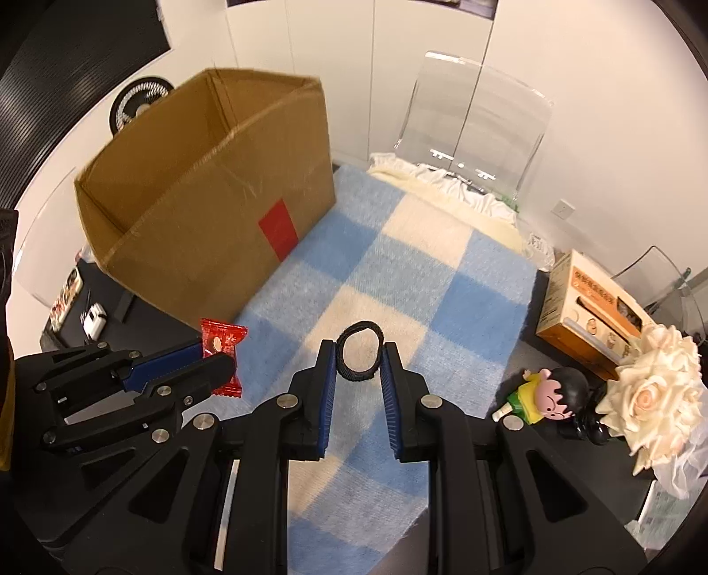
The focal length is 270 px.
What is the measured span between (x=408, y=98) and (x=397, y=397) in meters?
1.18

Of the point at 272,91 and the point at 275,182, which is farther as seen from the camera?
the point at 272,91

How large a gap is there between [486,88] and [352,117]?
671mm

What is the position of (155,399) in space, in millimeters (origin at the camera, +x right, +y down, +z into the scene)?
(-83, 49, 82)

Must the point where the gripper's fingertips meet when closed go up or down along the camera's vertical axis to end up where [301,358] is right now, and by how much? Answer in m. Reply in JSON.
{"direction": "down", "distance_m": 0.064}

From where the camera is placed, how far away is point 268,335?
0.35m

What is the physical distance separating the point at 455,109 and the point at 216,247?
40.54 inches

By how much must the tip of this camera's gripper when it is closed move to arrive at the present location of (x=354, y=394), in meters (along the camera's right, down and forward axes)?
(-0.001, 0.106, 0.189)

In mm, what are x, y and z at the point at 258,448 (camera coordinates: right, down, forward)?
(-25, 43, 57)

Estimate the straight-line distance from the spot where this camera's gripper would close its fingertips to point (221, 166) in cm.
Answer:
19.3

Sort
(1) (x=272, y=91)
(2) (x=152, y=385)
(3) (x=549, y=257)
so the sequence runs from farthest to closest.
(3) (x=549, y=257), (1) (x=272, y=91), (2) (x=152, y=385)

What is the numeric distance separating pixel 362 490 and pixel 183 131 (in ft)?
2.01

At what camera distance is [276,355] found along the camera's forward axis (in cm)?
33.6

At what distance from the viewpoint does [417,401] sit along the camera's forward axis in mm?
79

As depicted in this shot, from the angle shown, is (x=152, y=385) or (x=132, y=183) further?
(x=132, y=183)

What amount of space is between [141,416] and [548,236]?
1.48 meters

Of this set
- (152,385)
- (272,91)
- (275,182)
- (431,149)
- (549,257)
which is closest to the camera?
(152,385)

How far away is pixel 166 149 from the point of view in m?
0.35

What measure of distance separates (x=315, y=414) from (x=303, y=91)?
11.12 inches

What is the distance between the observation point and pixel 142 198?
353mm

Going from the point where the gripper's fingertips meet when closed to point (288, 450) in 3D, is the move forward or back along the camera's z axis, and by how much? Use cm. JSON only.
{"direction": "back", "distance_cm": 6.4}

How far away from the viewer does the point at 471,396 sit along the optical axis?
0.31 meters

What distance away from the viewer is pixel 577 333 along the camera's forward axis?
283 mm

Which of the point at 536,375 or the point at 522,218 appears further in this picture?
the point at 522,218

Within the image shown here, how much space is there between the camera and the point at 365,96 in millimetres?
1021

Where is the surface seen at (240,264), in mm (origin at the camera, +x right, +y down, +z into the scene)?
(-136, -19, 305)

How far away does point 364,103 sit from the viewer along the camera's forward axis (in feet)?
3.45
